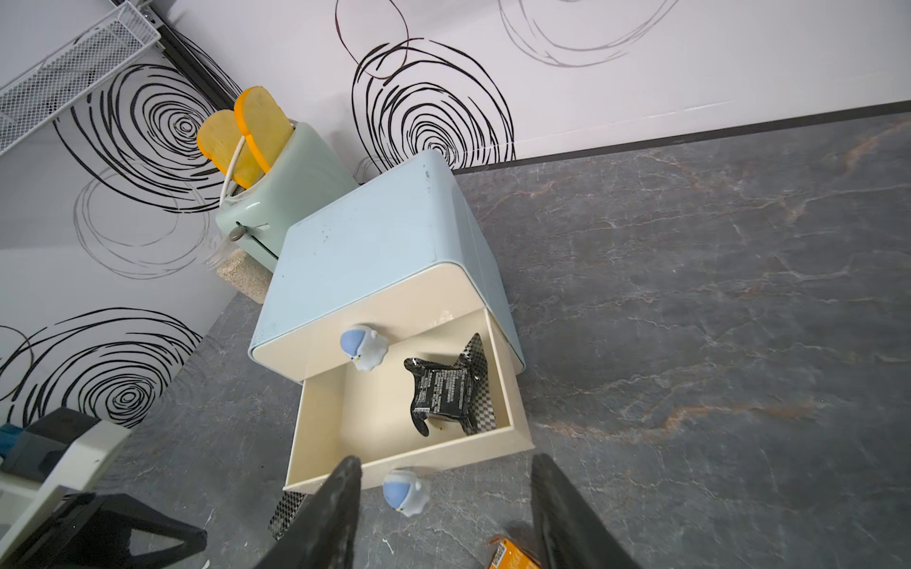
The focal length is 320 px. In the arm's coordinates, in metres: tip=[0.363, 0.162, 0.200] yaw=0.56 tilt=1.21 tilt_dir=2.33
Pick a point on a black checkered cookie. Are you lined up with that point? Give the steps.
Black checkered cookie: pixel (444, 394)
Where the gripper would land if it went straight down: (570, 528)
Gap right in the picture: about -0.061 m
Gap up in the picture: about 0.072 m
Picture right, in the arm's axes = (cos(yaw), sin(yaw)) = (cos(0.56), sin(0.56)) = (0.847, 0.531)
Picture up, in the arm's axes = (-sin(yaw), cos(yaw)) = (-0.531, 0.847)
Move = gap right * picture right + gap up * picture up = -0.061 * (0.847, 0.531) + 0.072 * (-0.531, 0.847) = (-0.090, 0.029) m
Target = tip + move = (0.363, 0.162) + (-0.090, 0.029) = (0.273, 0.191) m
Distance to move = sqrt((-0.090)^2 + 0.029^2) = 0.095 m
Lined up (within 0.02 m)? 0.095 >= 0.02, so no
